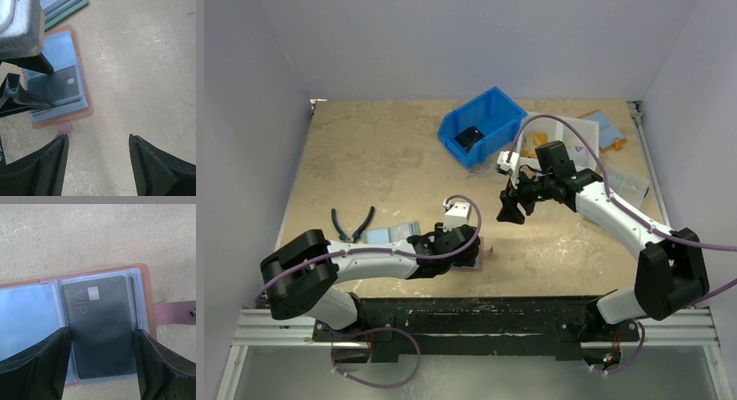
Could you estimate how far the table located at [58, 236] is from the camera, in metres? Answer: 0.161 m
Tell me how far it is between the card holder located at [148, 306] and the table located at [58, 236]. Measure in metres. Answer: 0.105 m
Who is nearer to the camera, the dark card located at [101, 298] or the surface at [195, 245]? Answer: the dark card located at [101, 298]
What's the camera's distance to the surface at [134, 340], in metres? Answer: 0.143 m
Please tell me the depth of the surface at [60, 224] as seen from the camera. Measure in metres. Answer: 0.160 m
